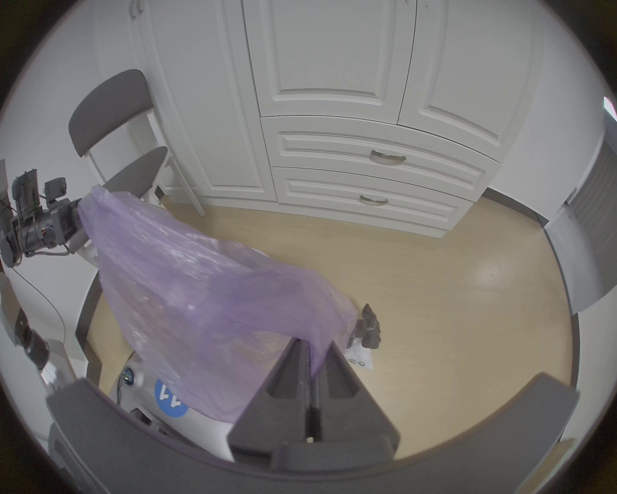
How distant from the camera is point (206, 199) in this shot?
0.816 metres

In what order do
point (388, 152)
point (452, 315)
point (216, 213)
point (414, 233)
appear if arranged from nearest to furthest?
point (388, 152), point (452, 315), point (414, 233), point (216, 213)

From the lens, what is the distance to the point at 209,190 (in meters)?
0.749

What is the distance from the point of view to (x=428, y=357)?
17.04 inches

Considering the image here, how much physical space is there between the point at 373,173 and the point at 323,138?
0.203 m

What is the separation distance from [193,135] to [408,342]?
1090mm

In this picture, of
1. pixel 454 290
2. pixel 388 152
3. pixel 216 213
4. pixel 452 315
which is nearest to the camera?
pixel 388 152

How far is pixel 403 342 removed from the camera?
0.472 metres

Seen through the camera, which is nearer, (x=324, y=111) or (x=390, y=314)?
(x=324, y=111)

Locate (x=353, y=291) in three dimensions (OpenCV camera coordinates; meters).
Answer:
(0.165, 0.159, 0.581)

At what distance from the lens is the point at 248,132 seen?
0.468m

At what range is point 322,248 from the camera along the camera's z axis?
685 mm

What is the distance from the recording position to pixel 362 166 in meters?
0.499

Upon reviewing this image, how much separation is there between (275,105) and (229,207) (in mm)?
602

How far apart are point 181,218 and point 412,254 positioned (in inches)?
48.50

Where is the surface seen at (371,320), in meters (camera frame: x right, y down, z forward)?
(0.158, 0.183, 0.387)

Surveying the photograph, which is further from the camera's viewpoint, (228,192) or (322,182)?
(228,192)

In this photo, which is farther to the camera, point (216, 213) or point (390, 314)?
point (216, 213)

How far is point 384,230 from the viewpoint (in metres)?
0.723

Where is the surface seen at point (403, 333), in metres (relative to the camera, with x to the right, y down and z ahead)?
(0.327, 0.295, 0.488)

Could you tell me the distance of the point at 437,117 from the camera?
0.998 ft

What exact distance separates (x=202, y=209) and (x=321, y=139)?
0.724m

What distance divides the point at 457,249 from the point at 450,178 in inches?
16.47
